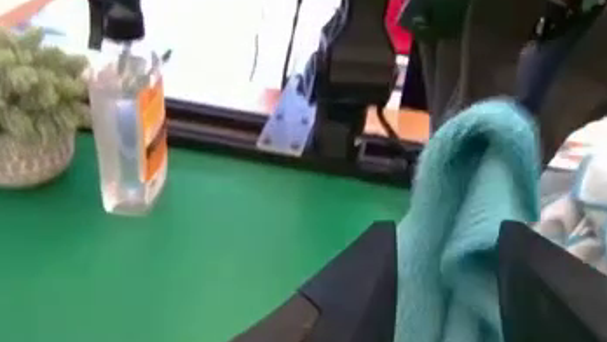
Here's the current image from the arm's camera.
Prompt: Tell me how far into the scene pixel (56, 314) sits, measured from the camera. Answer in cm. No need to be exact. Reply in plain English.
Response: The distance from the camera to pixel (56, 314) is 45 centimetres.

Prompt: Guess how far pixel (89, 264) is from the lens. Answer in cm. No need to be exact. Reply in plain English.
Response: From the viewpoint of this photo, pixel (89, 264) is 50 centimetres away.

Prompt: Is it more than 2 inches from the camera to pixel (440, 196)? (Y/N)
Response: Y

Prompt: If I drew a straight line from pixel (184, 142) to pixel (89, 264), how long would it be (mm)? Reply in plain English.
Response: Taking depth into account, pixel (184, 142) and pixel (89, 264) are 184 millimetres apart.

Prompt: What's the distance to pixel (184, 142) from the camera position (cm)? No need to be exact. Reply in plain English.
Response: Pixel (184, 142) sits 64 centimetres from the camera.

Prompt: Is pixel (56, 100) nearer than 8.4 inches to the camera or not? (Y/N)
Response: N

